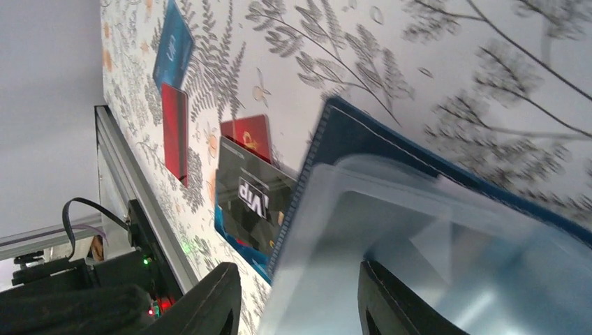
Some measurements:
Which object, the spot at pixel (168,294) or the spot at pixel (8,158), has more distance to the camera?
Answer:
the spot at pixel (8,158)
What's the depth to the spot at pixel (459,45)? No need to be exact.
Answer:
0.09m
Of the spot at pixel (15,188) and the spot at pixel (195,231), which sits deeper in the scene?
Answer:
the spot at pixel (15,188)
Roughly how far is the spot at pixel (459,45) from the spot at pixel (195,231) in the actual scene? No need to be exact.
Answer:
0.26m
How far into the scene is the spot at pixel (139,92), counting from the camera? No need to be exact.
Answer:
0.33m
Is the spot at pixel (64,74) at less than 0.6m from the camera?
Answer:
yes
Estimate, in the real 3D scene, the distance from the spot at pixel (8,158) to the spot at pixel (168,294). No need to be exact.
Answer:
0.38m
